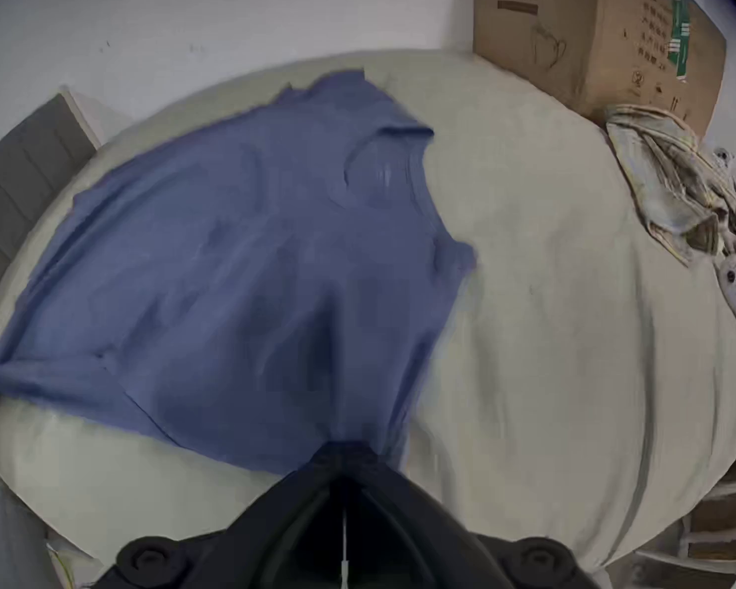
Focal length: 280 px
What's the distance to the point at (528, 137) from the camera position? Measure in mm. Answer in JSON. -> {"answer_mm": 263}
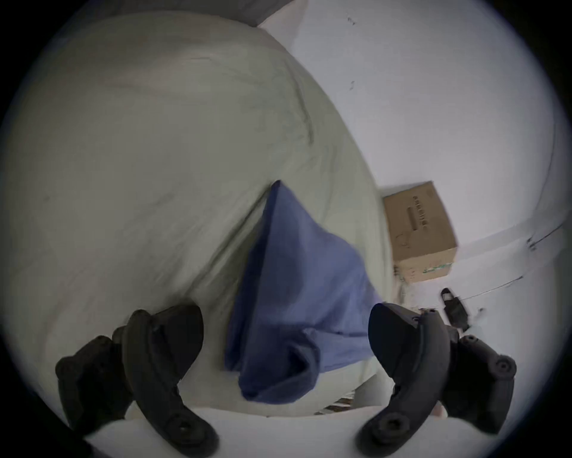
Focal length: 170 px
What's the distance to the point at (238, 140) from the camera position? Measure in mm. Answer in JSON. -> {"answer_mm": 146}
